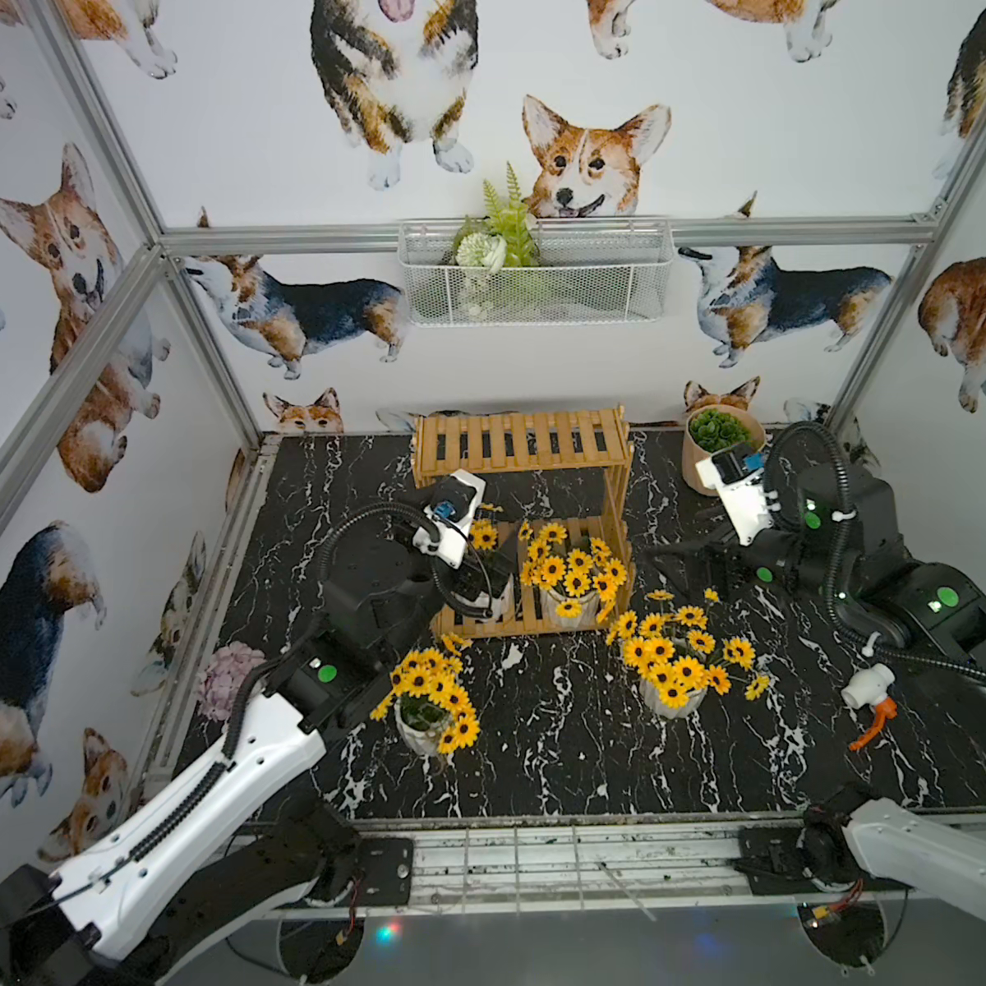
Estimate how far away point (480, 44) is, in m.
0.78
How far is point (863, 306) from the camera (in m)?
1.08
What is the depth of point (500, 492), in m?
1.15
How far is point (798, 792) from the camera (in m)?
0.81
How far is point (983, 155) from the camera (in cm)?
85.1
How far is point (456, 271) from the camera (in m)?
0.86
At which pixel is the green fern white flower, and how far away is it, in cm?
(504, 237), 83.5 cm
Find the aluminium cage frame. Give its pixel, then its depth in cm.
(103, 332), 78.7 cm
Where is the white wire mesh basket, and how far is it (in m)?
(608, 269), 0.860 m
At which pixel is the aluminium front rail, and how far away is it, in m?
(682, 864), 0.767 m
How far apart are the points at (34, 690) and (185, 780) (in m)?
0.39
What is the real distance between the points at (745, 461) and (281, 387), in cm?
92.7
